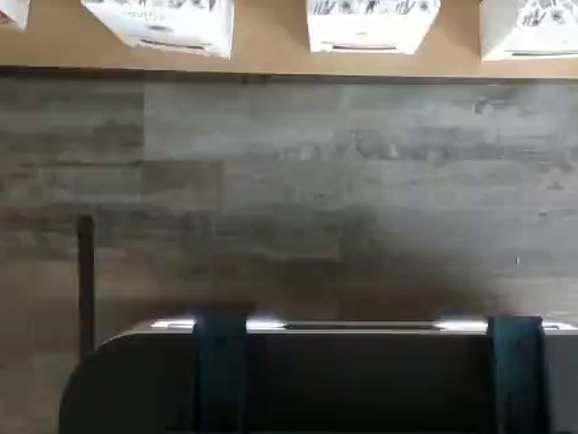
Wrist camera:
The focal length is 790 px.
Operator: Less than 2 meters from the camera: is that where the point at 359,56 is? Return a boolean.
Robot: True
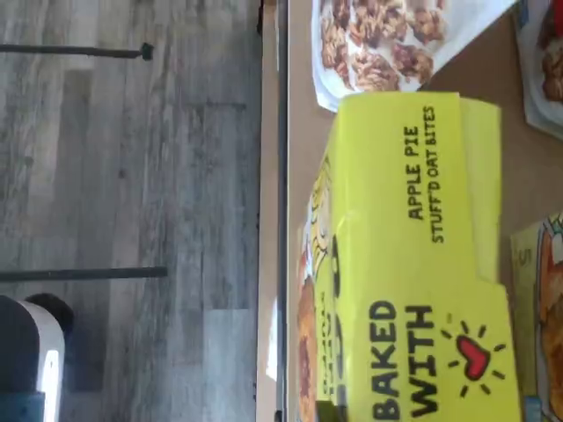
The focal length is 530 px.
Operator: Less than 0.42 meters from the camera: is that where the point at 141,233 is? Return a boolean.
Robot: False
